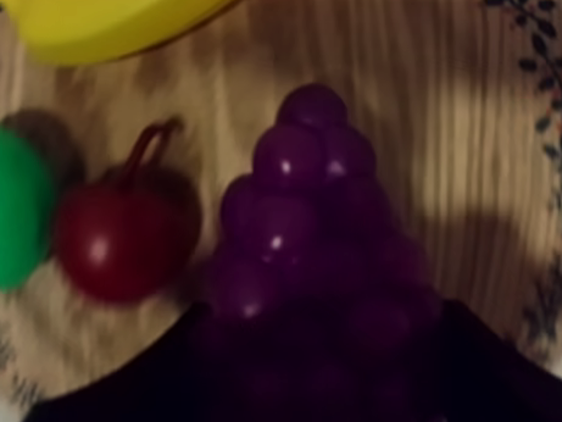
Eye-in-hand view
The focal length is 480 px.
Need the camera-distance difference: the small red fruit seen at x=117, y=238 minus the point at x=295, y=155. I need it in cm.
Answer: 2.3 cm
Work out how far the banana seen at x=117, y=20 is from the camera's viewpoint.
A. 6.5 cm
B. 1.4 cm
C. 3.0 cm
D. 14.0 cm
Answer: D.
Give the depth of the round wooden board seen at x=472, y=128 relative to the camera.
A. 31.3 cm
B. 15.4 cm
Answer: B.
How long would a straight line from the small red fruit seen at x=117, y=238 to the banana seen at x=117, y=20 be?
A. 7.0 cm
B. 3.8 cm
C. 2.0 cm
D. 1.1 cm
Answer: A.
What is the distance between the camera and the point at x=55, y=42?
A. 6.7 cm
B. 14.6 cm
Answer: B.
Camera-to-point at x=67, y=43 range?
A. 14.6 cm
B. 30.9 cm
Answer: A.
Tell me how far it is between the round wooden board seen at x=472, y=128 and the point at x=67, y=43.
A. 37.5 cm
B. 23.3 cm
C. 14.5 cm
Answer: C.
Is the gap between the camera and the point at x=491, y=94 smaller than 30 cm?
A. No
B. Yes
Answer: B.
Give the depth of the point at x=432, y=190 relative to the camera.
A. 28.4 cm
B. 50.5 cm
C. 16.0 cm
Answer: C.
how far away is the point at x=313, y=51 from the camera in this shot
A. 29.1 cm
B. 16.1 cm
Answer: B.
